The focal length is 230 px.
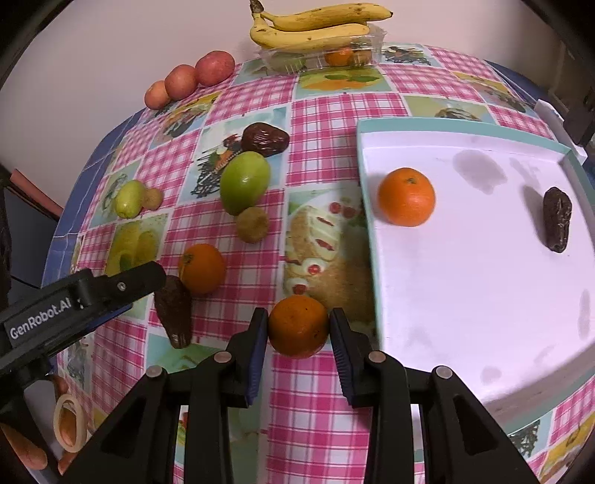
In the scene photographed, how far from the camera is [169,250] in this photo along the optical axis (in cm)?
19.0

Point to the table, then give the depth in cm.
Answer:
(334, 108), 19.7 cm

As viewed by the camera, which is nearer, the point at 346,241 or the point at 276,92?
the point at 346,241

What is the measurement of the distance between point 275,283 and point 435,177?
0.148 metres

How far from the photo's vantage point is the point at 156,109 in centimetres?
35.2

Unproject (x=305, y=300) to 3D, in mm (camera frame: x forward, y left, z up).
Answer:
(115, -5, -23)

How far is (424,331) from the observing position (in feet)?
0.380

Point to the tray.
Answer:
(366, 156)

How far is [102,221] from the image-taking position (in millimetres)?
256

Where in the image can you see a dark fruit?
(557, 218)

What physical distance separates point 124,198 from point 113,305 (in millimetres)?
178

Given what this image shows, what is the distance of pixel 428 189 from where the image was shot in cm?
11.6

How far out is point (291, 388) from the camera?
0.412 feet

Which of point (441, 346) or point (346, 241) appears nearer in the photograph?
point (441, 346)

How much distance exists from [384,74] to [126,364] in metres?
0.441

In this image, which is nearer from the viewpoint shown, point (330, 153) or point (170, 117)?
point (330, 153)

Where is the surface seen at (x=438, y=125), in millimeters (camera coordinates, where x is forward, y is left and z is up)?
(140, -118, 109)

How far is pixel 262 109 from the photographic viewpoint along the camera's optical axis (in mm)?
226

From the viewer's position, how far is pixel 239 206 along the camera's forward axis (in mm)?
165

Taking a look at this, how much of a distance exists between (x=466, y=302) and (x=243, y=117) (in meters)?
0.285
